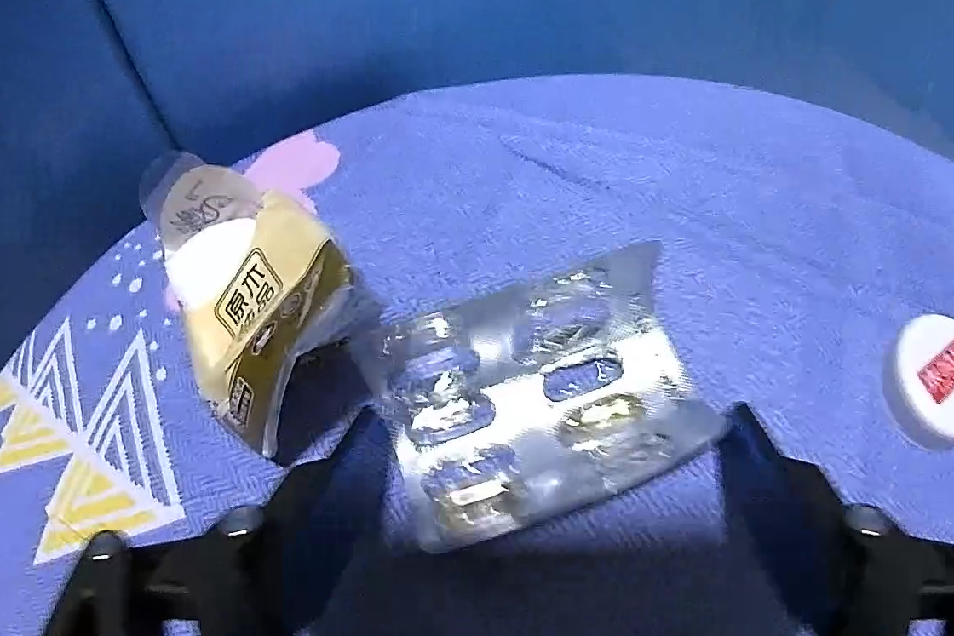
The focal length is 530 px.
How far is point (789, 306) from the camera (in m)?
0.139
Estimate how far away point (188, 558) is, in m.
0.061
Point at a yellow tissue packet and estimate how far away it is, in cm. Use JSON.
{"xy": [254, 319], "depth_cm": 10.2}
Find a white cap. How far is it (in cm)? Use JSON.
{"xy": [939, 381], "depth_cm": 11.2}
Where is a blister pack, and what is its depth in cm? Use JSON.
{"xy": [535, 400], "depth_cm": 12.3}
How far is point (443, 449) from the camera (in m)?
0.116
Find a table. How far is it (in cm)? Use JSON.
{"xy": [769, 217], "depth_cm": 15.8}
